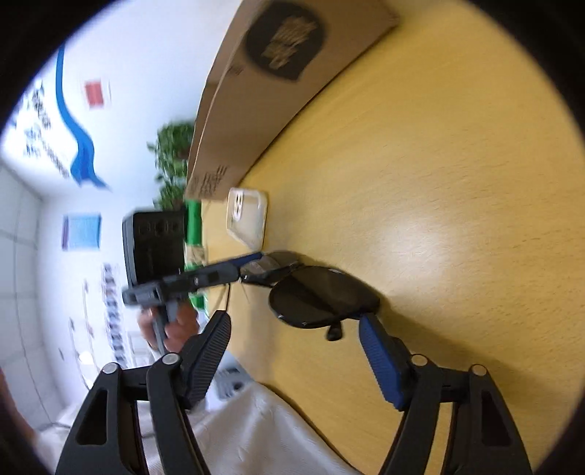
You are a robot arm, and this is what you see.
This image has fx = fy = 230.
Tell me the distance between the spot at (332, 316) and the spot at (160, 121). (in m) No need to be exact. 1.51 metres
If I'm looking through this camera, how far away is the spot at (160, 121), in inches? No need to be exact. 41 inches
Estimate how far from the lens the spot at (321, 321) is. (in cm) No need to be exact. 13 centimetres
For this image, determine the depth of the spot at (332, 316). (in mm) 126 millimetres
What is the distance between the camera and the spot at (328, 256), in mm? 182 millimetres
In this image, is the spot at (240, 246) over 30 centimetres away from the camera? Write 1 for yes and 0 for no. 1
